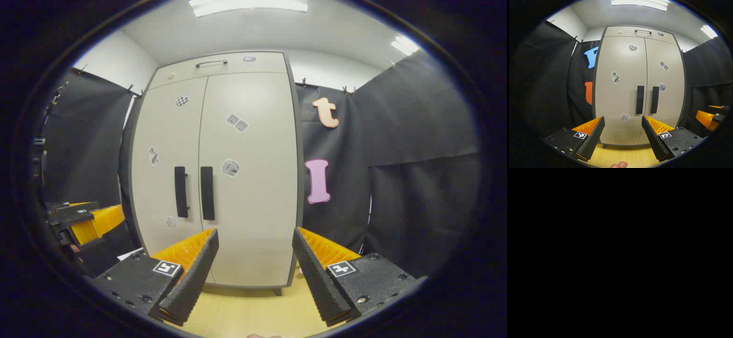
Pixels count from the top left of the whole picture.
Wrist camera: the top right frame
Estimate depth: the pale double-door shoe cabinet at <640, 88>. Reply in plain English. 30.3 cm or so.
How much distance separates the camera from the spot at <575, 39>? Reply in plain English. Close to 70.1 cm.
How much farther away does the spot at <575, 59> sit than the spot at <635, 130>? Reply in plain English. My estimate is 46.5 cm.
